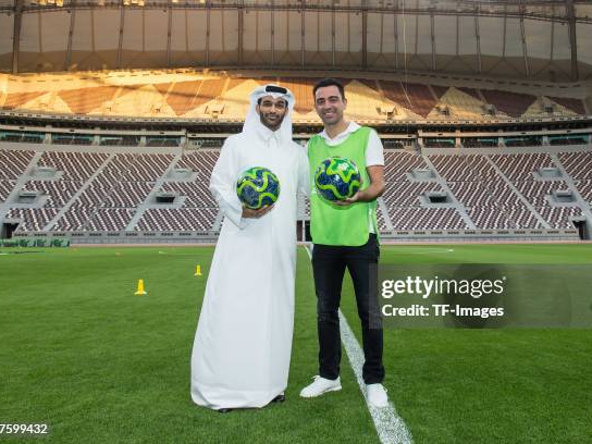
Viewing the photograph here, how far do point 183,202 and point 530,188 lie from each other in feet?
112

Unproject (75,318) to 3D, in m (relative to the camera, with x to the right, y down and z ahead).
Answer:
(-3.04, 1.33, 6.50)

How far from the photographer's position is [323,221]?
11.4 ft

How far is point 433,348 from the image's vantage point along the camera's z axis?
15.5 feet

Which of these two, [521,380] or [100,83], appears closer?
[521,380]

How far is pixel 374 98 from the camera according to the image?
55.0m

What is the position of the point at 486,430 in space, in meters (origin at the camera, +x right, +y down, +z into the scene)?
(1.11, 1.21, 2.66)

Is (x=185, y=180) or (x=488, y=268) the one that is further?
(x=185, y=180)

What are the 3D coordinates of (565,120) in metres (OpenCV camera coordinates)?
(29.21, -11.04, 49.63)

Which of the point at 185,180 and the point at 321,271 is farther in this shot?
the point at 185,180

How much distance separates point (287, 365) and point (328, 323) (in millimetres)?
433

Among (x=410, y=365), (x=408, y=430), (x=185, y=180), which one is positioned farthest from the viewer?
(x=185, y=180)

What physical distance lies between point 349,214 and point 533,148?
5499 centimetres

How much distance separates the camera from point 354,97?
178 ft

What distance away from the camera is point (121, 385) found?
360 cm

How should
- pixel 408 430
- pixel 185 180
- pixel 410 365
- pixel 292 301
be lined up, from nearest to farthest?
pixel 408 430, pixel 292 301, pixel 410 365, pixel 185 180

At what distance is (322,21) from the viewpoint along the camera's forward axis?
2154 inches

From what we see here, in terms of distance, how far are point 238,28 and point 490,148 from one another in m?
32.3

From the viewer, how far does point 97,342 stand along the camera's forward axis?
5094mm

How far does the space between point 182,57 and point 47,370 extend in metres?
58.5

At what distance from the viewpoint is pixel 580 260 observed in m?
17.1

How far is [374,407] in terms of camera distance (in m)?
3.10

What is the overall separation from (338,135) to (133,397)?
242 cm
